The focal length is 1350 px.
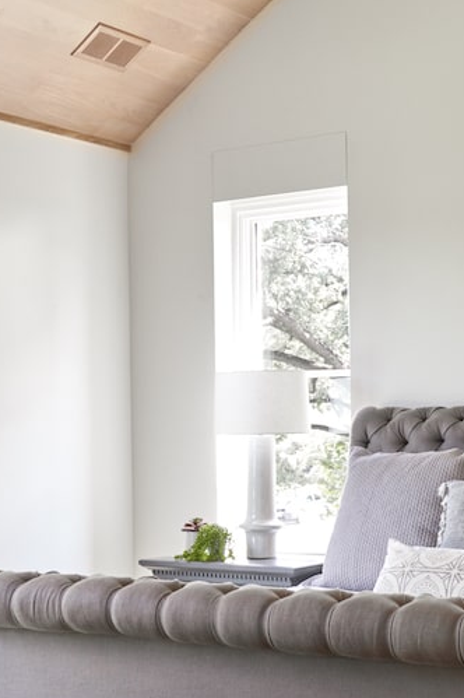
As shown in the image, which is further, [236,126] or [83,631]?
[236,126]

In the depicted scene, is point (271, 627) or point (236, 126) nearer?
point (271, 627)

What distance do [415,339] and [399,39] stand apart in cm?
121

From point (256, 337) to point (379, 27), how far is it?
1422mm

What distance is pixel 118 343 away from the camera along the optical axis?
20.5 feet

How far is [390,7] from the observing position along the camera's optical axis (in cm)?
554

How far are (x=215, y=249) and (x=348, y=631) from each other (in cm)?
339

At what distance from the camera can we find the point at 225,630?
305 centimetres

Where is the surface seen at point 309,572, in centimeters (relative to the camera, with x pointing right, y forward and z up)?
(29, 507, -85)

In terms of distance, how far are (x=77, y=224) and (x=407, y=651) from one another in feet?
12.0

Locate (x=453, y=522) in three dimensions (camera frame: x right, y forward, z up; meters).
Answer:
(0.69, 4.17, -0.54)

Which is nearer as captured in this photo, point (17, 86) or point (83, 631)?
point (83, 631)

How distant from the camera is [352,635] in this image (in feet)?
9.26

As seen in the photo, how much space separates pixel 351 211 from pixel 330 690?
2.95 metres

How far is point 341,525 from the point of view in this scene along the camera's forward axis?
473cm

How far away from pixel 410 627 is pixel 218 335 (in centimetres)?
336

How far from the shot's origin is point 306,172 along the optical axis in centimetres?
573

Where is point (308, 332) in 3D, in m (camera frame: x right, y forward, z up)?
(0.33, 5.83, 0.07)

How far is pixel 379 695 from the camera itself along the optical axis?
2.88 metres

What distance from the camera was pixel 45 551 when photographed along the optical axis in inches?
227

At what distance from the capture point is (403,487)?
4.64 metres
